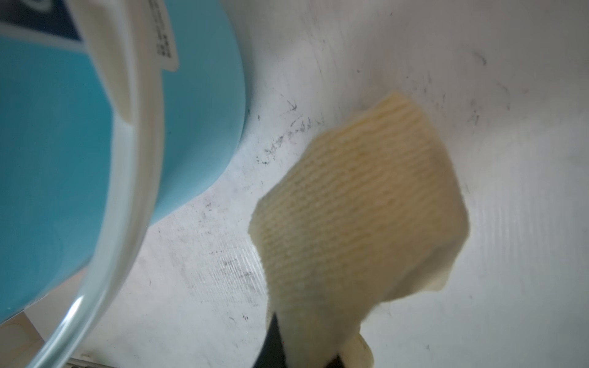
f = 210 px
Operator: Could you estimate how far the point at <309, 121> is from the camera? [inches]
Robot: Roughly 6.0 inches
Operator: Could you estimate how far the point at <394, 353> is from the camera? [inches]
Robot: Roughly 7.4 inches
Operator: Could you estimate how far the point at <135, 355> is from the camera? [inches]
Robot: Roughly 13.6 inches
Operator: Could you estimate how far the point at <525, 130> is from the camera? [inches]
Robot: Roughly 4.6 inches
